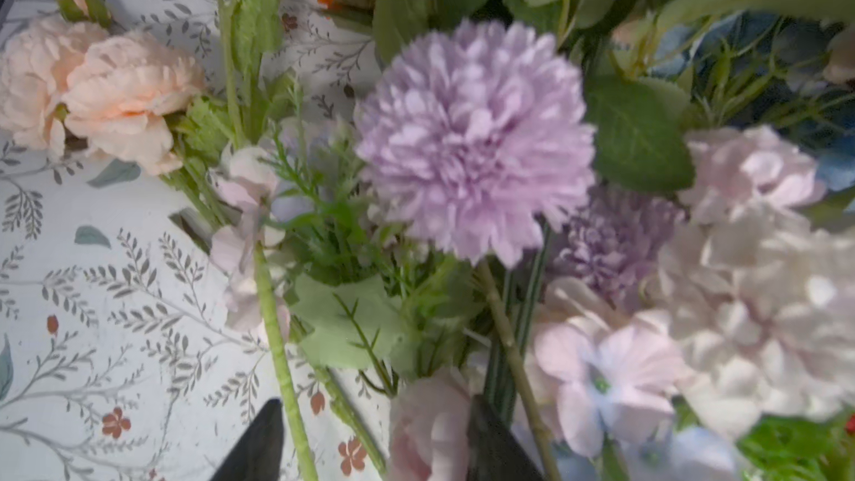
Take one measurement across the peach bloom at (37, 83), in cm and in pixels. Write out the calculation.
Actual size ≈ 6.6 cm
Endpoints: (15, 142), (62, 20)
Size in pixels = √((62 − 15)² + (142 − 20)²) = 131 px
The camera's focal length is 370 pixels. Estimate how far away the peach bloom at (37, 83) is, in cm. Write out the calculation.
Distance = focal length × actual size ÷ size in pixels = 370 × 6.6 ÷ 131 = 18.6 cm
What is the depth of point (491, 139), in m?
0.083
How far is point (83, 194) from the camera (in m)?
0.228
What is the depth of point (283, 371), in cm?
16.9
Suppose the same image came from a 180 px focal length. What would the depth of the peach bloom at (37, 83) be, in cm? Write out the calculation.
Distance = focal length × actual size ÷ size in pixels = 180 × 6.6 ÷ 131 = 9.1 cm
